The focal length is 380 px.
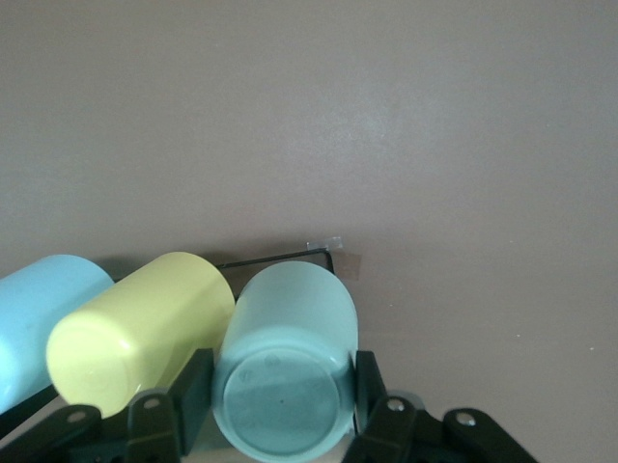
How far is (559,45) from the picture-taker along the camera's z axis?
0.310 m

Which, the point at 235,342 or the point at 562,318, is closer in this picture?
the point at 235,342

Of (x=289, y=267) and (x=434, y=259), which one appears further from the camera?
(x=434, y=259)

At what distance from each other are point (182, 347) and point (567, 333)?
1.099 feet

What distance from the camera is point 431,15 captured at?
1.011ft

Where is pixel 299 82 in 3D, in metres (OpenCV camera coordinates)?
(-0.010, -0.127, 0.315)

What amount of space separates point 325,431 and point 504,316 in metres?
0.263

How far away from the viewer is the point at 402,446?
9.1cm

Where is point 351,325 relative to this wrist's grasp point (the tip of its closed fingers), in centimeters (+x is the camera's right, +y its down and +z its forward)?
(3.0, -1.5, 1.5)

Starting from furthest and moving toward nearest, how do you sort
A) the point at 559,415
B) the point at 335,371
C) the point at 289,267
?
1. the point at 559,415
2. the point at 289,267
3. the point at 335,371

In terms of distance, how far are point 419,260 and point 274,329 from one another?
0.737ft

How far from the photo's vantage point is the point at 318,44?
31.1 cm

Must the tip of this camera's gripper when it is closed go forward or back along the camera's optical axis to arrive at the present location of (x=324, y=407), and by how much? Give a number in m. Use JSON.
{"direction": "back", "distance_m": 0.029}

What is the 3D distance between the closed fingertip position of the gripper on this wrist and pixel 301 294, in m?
0.033

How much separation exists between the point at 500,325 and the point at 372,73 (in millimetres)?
251

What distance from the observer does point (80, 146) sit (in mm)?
322

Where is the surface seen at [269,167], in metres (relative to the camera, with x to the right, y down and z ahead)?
(-0.036, -0.057, 0.323)

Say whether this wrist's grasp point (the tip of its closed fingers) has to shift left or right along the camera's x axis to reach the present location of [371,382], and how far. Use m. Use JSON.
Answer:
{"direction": "right", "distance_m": 0.031}

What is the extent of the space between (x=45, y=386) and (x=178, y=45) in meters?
0.268

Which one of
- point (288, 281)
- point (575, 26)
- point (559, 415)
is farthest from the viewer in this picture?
point (559, 415)

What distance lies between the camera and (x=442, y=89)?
31.5 centimetres

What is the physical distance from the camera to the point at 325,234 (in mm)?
330

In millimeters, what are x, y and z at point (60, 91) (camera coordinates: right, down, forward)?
(-215, -122, 317)

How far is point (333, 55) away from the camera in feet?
1.024

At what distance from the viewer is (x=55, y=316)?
0.207m

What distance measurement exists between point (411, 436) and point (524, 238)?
0.927 ft
